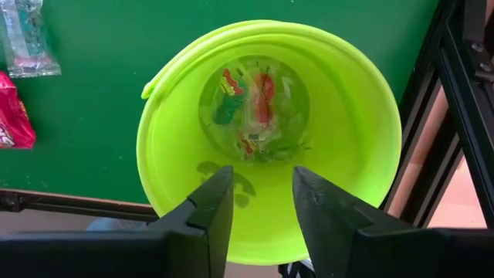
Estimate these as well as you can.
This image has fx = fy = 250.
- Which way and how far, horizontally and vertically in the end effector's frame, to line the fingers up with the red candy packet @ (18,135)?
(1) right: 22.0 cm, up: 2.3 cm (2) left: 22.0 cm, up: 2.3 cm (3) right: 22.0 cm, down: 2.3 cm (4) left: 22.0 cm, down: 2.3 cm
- 4
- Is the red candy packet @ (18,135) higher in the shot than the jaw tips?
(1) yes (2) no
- 1
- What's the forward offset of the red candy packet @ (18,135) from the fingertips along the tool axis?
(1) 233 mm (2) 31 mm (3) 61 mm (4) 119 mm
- 4
